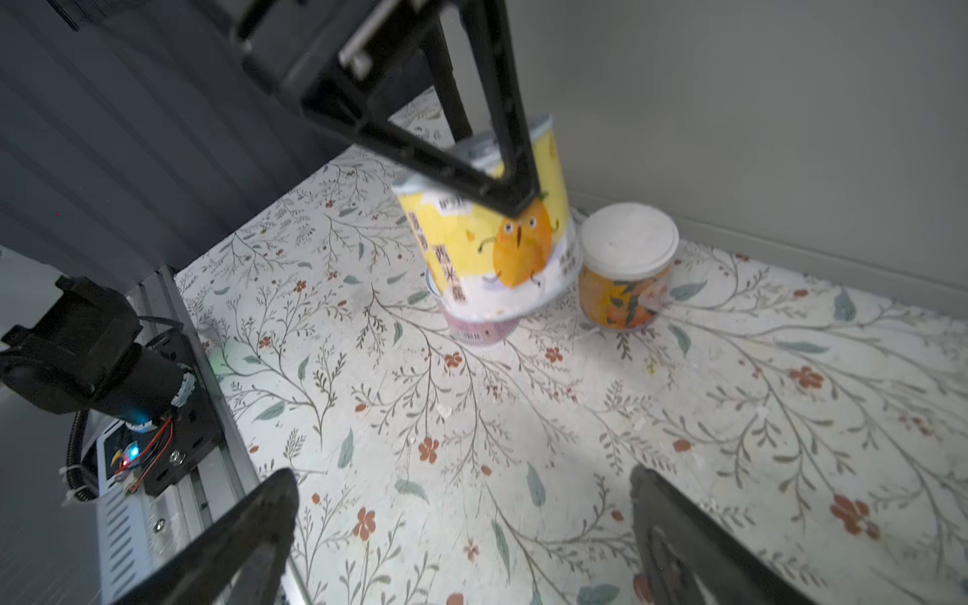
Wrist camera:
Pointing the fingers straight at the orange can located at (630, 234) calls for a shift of five inches right and one inch up.
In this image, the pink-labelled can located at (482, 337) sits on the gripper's right.
